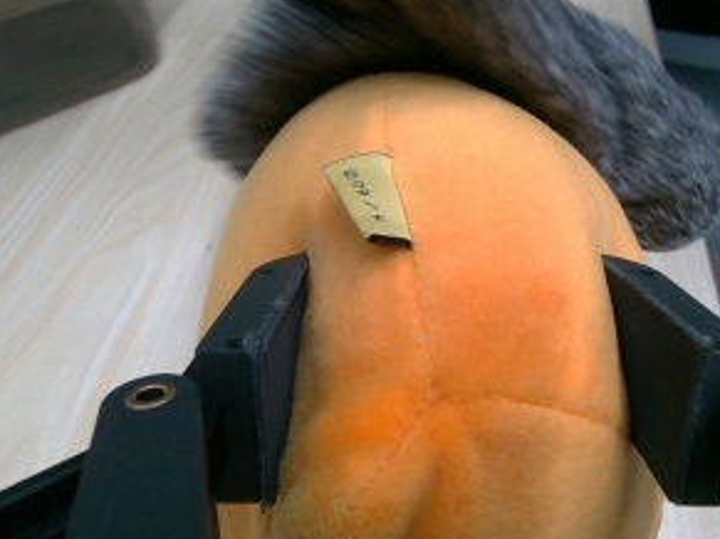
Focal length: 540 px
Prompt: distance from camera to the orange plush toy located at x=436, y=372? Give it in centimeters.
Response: 7.6 centimeters

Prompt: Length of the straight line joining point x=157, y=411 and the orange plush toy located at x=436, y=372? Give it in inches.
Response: 1.4 inches

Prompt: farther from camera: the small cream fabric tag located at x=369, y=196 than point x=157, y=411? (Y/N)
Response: Y

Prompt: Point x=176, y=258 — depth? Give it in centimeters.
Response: 23.3 centimeters

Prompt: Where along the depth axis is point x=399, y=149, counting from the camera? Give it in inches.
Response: 3.7 inches

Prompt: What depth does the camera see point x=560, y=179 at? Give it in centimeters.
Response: 9.2 centimeters

